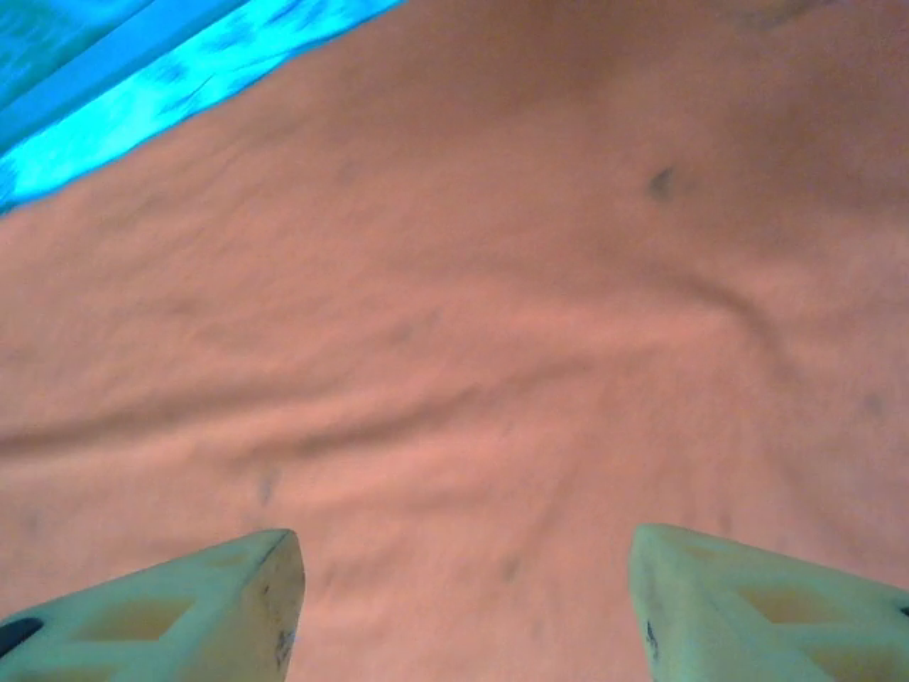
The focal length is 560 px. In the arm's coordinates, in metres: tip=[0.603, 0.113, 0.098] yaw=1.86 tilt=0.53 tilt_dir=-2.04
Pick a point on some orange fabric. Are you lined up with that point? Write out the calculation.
Orange fabric: pixel (516, 283)
Where the gripper would land: (562, 440)
Error right in the image ≈ -0.013 m
Error up in the image ≈ 0.047 m
Image right, in the arm's axes = (cos(yaw), sin(yaw)) = (cos(1.86), sin(1.86)) = (-0.285, 0.958)
Image up, in the arm's axes = (-sin(yaw), cos(yaw)) = (-0.958, -0.285)
Move = error right × image right + error up × image up = -0.013 × (-0.285, 0.958) + 0.047 × (-0.958, -0.285) = (-0.041, -0.026) m
Target = tip + move = (0.603, 0.113) + (-0.041, -0.026) = (0.562, 0.087) m
Distance to move = √((-0.041)² + (-0.026)²) = 0.049 m
Lined up (within 0.02 m)? 0.049 ≥ 0.02, so no
